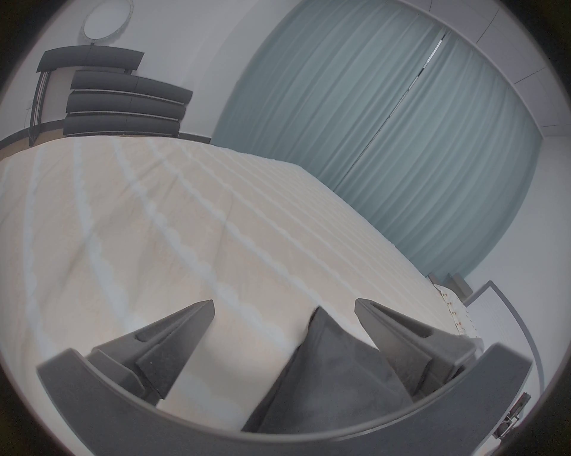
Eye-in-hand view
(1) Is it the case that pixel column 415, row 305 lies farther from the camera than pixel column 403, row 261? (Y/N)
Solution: N
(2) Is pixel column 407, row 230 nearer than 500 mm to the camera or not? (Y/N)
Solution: N
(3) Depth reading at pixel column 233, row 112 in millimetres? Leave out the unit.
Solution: 1530
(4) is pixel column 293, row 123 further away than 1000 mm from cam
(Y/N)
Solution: Y
